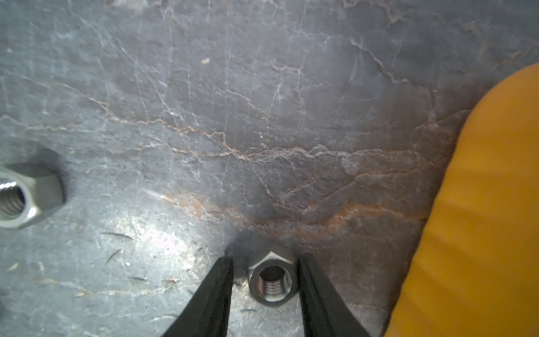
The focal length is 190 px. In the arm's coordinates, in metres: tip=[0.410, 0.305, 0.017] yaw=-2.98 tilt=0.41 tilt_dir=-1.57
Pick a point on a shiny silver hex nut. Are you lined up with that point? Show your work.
Shiny silver hex nut: at (272, 262)
Spot straight below the gripper: (266, 272)
Offset right in the image ≈ 0.001 m
Offset up in the image ≈ 0.008 m
Image right, in the arm's axes = (cos(yaw), sin(yaw)) = (cos(-2.98), sin(-2.98)) = (-0.987, -0.161)
Image up, in the arm's axes = (-sin(yaw), cos(yaw)) = (0.161, -0.987)
Move = offset right × image right + offset up × image up = 0.001 × (-0.987, -0.161) + 0.008 × (0.161, -0.987) = (0.000, -0.008) m
Goal = tip + move = (0.410, 0.305) + (0.000, -0.008) = (0.410, 0.297) m
Length of the move = √(0.000² + (-0.008)²) = 0.008 m
Lined up (within 0.02 m)? 0.008 < 0.02, so yes
